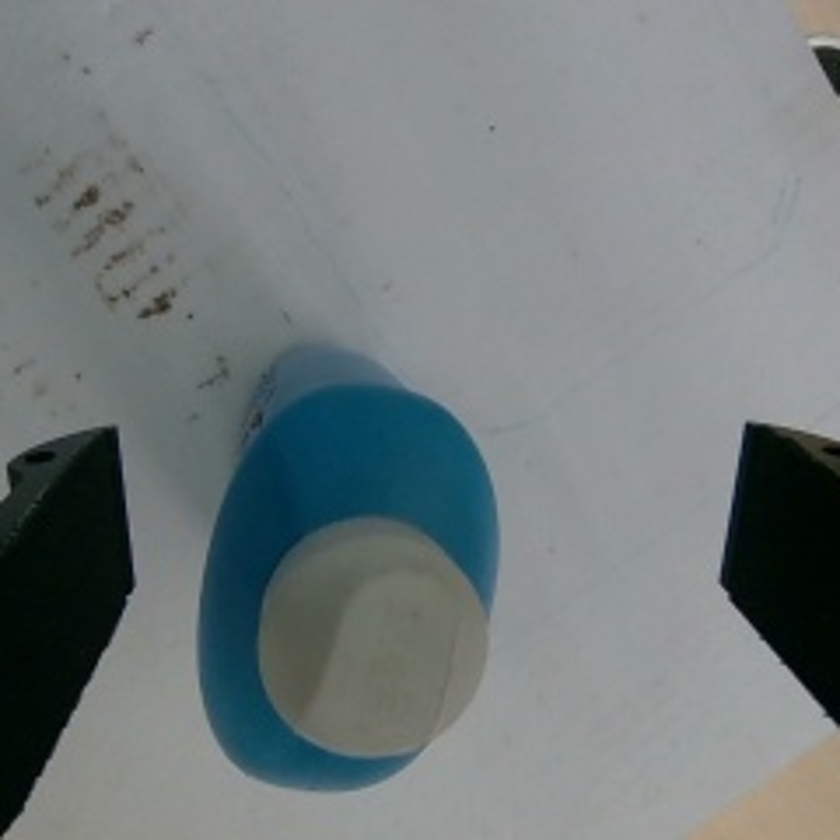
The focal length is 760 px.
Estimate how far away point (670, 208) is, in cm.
29.7
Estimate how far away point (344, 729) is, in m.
0.107
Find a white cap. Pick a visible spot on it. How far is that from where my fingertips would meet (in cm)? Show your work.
Where the fingertips would meet: at (405, 463), depth ≈ 11.2 cm
White cap: at (369, 645), depth ≈ 10.4 cm
Forward = object depth - fingertip depth = 10.4 - 11.2 = -0.8 cm
Right of the fingertips ≈ -0.6 cm
Down from the fingertips ≈ 2.4 cm
Straight-line distance = √(forward² + right² + down²) = √((-0.8)² + (-0.6)² + 2.4²) = 2.6 cm
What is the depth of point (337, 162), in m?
0.282
